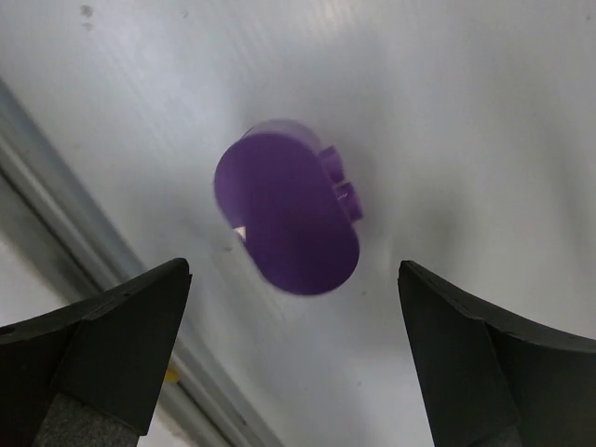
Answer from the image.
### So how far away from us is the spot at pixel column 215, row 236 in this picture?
That's 16.5 centimetres.

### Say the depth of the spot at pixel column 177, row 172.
Depth: 15.4 centimetres.

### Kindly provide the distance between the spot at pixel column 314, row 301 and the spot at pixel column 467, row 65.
Roughly 11.8 centimetres.

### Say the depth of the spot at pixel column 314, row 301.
Close to 17.5 centimetres.

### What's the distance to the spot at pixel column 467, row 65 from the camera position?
I'd say 13.2 centimetres.

